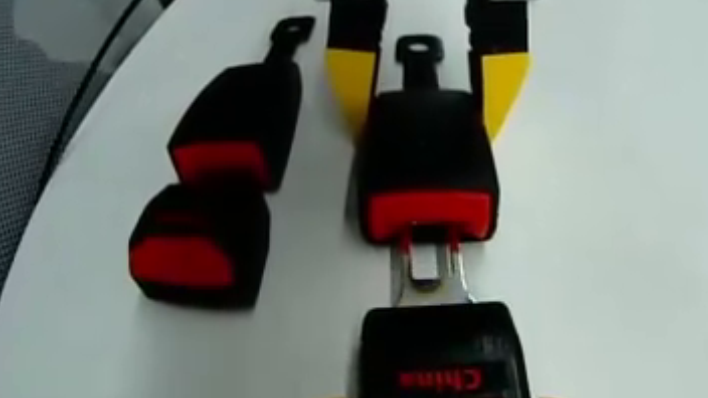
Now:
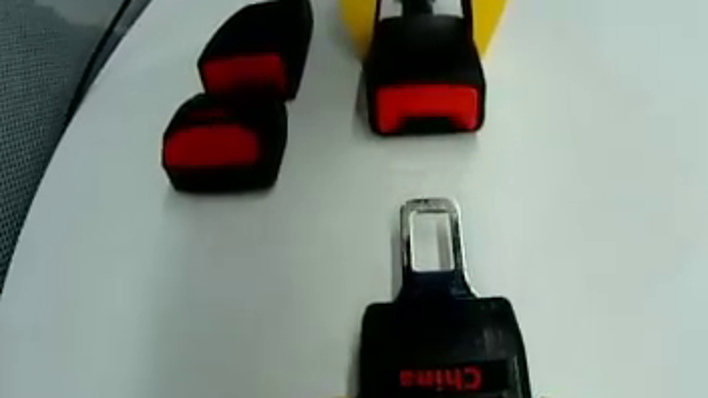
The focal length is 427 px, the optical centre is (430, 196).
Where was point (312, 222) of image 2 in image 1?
[299, 350]
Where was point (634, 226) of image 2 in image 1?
[658, 347]
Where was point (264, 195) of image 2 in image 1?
[244, 312]
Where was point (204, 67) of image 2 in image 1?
[175, 152]
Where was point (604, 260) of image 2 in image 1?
[624, 391]
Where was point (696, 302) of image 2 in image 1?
out of view
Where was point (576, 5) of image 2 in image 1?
[595, 67]
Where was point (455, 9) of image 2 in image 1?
[463, 82]
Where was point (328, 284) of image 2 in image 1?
out of view
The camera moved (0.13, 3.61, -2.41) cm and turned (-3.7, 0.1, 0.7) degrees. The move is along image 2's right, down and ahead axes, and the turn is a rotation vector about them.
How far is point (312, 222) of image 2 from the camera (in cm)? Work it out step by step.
In image 1: (299, 350)
Lens distortion: too large to triangulate
Depth by eye ≈ 16.9 cm
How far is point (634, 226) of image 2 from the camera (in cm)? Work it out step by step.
In image 1: (658, 347)
Lens distortion: too large to triangulate
Depth by eye ≈ 17.2 cm
